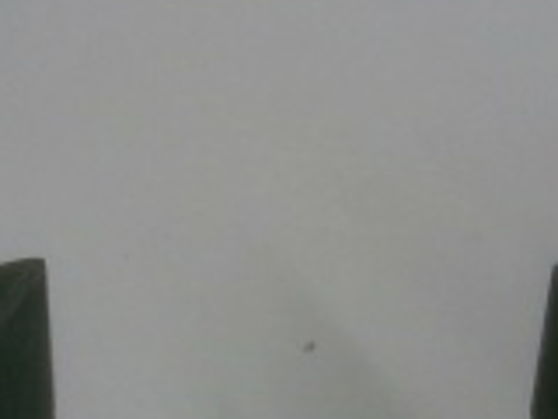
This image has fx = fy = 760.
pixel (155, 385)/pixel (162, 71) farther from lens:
Pixel (162, 71)
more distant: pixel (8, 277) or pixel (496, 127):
Pixel (496, 127)
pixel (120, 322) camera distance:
21.0cm
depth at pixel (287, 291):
21.4cm
